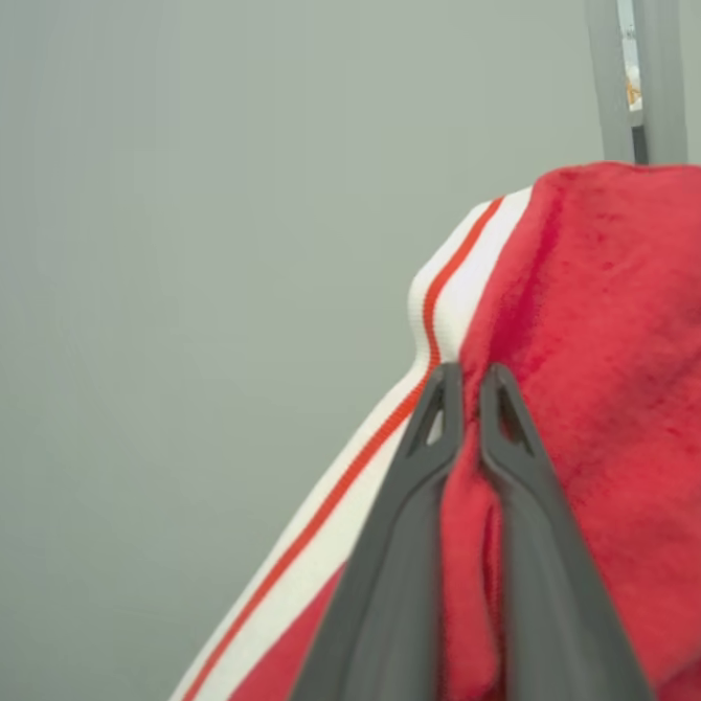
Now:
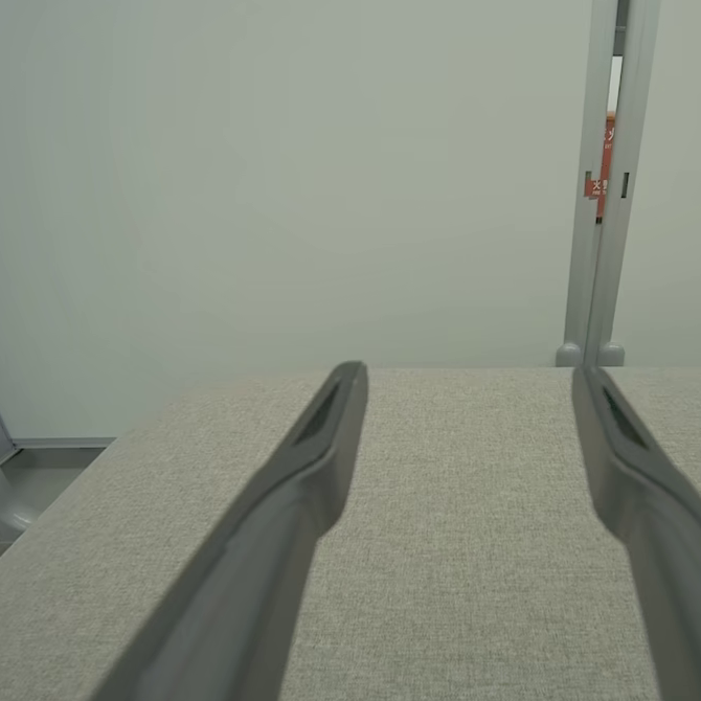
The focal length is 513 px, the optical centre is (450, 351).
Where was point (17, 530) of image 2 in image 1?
out of view
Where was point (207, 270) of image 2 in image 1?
[220, 546]
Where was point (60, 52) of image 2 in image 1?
[10, 346]
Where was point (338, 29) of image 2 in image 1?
[331, 262]
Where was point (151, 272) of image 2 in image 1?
[154, 559]
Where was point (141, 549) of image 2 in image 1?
out of view
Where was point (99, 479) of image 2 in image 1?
out of view
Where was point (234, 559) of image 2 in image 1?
on the gripper
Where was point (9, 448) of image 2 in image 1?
out of view
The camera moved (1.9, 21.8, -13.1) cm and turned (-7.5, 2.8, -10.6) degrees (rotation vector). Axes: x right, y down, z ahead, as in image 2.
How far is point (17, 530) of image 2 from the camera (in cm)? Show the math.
Match in image 1: out of view, so can't triangulate
Estimated depth ≈ 66.6 cm
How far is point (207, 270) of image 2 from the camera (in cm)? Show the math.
Match in image 1: (220, 546)
Lens distortion: small
With the camera's turn undone = (220, 546) rotated by (7.5, -2.8, 10.6) degrees = (172, 430)
Parallax in y = 430 - 270 = 160 px
Pixels from centre = 430 - 351 = 79 px
Depth = (focal length * move down - pixels from centre * move ahead) / parallax = (513 * 21.8 - 79 * (-13.1)) / 160 = (11183.4 - (-1034.9)) / 160 = 12218.3 / 160 = 76.4 cm
